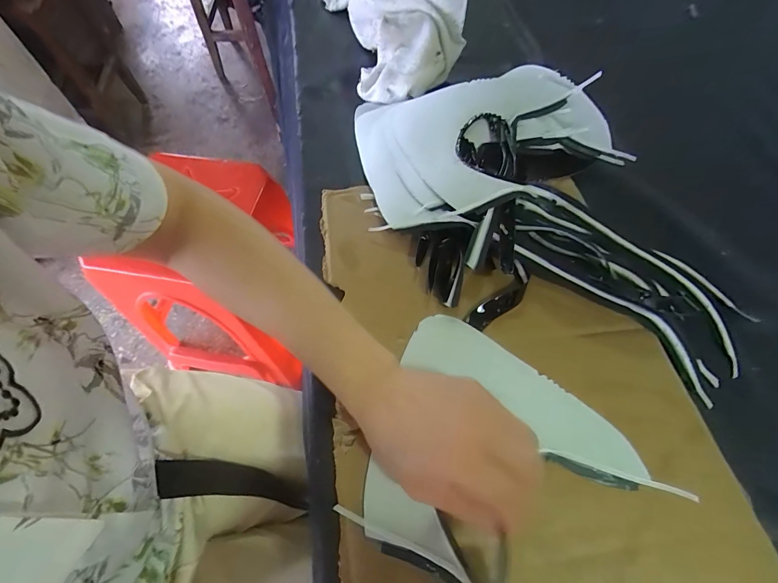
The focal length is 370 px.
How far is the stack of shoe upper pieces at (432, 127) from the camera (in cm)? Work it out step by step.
Opposite edges: (364, 175), (604, 117)
Real span ≈ 27.8 cm
Apparent span = sqrt((604 - 364)^2 + (175 - 117)^2) = 247 px
Depth = focal length * real span / apparent span = 370 * 27.8 / 247 = 41.6 cm
